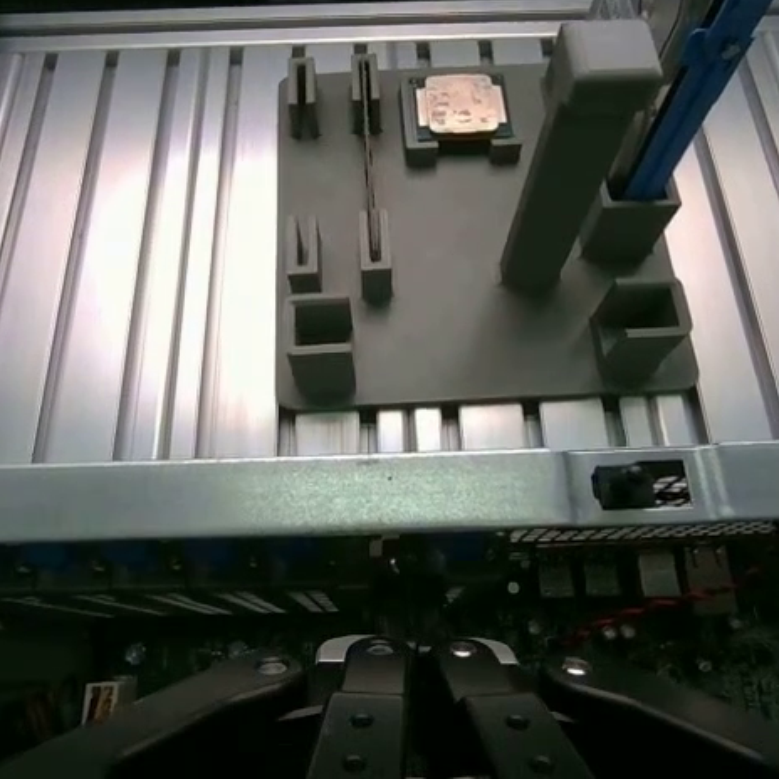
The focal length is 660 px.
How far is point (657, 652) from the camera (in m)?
0.261
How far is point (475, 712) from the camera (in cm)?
8.7
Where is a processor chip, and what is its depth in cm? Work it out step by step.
Location: (457, 103)
Endpoints: (417, 104), (504, 104)
Span in the image = 504 - 417 = 87 px
Actual span ≈ 5.1 cm
Depth = focal length × actual span / span in the image = 660 × 5.1 / 87 = 38.7 cm
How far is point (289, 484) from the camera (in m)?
0.138
